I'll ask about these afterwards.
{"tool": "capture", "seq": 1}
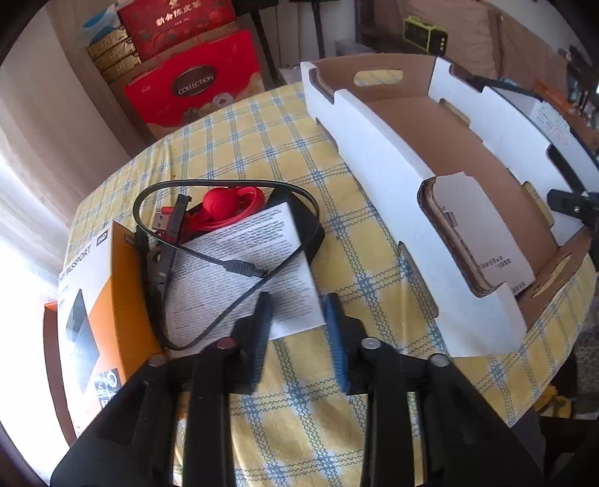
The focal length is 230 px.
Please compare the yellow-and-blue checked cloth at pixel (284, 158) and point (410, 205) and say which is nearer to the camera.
Point (410, 205)
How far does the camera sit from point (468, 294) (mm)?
75 mm
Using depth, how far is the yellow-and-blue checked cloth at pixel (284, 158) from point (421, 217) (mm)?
135 mm
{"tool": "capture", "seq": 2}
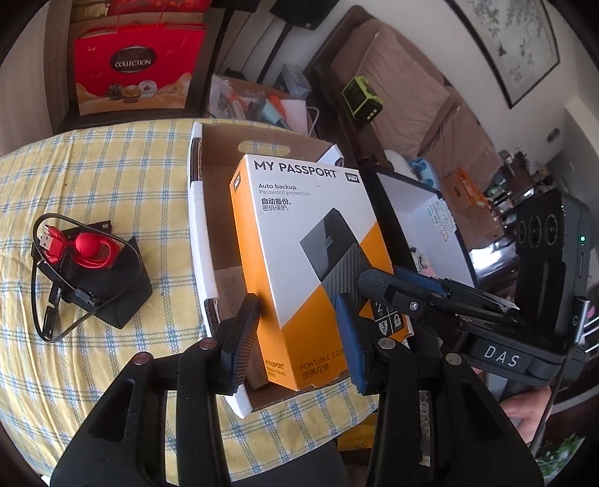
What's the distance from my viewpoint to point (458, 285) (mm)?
151 mm
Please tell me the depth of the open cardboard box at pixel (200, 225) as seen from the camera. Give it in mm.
151 mm
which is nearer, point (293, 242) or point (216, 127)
Point (293, 242)
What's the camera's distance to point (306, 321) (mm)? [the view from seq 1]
121 mm
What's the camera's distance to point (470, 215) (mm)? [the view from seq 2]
1248 mm
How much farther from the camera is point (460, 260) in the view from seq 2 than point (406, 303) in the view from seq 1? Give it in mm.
333 mm
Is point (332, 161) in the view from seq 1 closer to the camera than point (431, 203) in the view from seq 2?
Yes
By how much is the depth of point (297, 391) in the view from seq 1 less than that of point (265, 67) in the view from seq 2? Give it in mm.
640 mm
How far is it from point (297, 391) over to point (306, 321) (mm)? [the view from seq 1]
41 mm
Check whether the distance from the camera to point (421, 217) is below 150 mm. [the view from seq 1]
Yes
